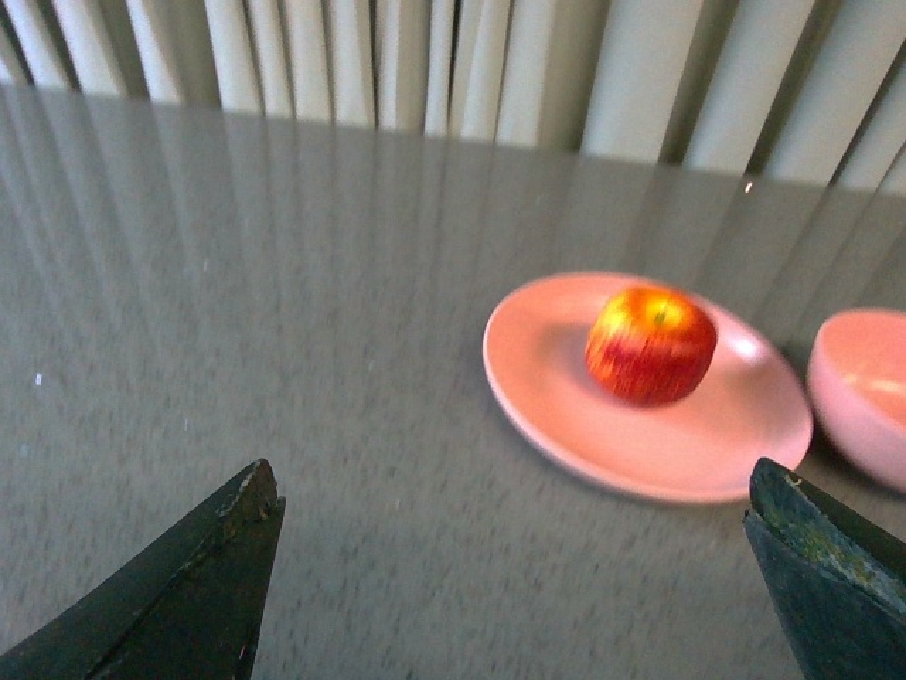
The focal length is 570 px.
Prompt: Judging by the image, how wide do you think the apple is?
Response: 6.7 cm

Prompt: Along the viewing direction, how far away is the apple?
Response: 30.3 cm

